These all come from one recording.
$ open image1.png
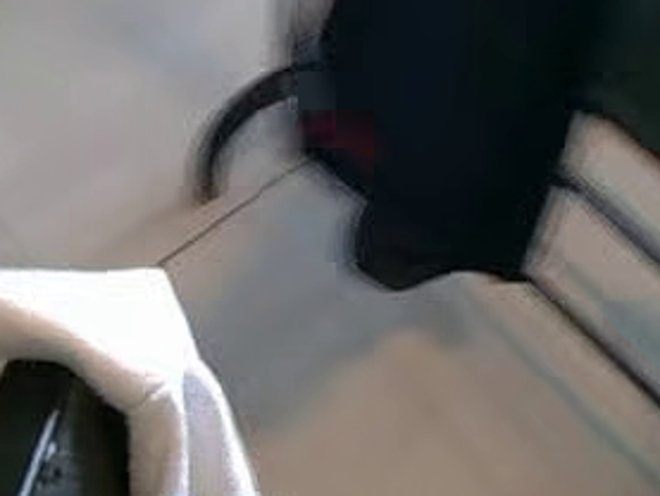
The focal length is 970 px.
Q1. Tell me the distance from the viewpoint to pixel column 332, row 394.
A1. 93.3 cm.

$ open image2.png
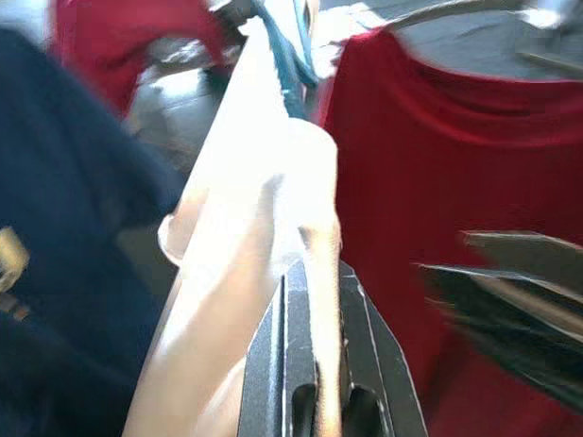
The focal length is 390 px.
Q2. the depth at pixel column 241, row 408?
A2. 6.5 cm.

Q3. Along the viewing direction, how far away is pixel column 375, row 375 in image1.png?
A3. 94.8 cm.

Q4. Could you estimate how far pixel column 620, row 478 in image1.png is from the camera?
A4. 92.5 cm.

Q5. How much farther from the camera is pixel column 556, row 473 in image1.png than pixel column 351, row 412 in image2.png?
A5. 85.3 cm.

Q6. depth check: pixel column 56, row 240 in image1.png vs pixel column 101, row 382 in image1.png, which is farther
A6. Pixel column 56, row 240 in image1.png.

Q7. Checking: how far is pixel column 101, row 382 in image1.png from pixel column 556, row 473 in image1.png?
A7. 89.1 cm.

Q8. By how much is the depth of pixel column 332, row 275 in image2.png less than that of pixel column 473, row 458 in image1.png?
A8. 83.4 cm.

